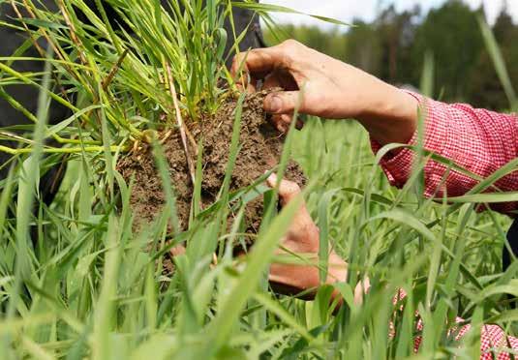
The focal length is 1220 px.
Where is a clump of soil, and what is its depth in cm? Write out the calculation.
Pixel: (214, 163)
Endpoints: (131, 194), (282, 135)
Size in pixels = √((282 - 131)² + (194 - 135)²) = 162 px
True size ≈ 15.5 cm
Distance from the camera = focal length · true size / size in pixels = 1220 · 15.5 / 162 = 116.7 cm
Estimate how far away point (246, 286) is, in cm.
71.9
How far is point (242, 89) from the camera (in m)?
1.221
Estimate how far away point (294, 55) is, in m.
1.187
